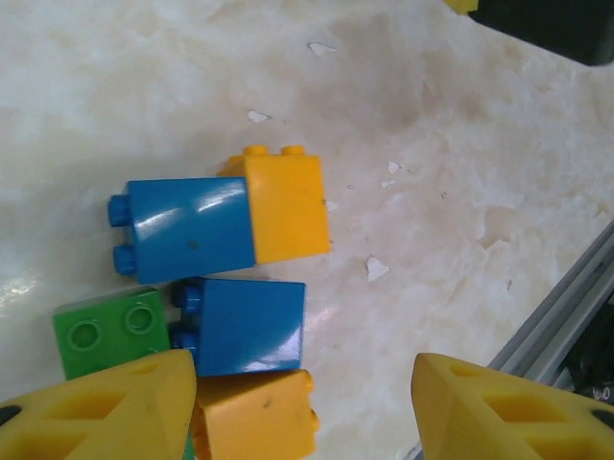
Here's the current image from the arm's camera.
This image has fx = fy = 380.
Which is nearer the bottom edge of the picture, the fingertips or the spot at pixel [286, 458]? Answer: the spot at pixel [286, 458]
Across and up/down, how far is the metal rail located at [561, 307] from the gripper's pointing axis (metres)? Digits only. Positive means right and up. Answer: (0.200, -0.107)
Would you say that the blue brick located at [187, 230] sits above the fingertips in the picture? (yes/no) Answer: yes
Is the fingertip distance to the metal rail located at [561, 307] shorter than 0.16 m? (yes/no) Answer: no
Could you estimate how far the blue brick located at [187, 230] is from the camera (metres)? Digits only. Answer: 0.121
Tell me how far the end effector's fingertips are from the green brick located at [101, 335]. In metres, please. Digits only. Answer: 0.066
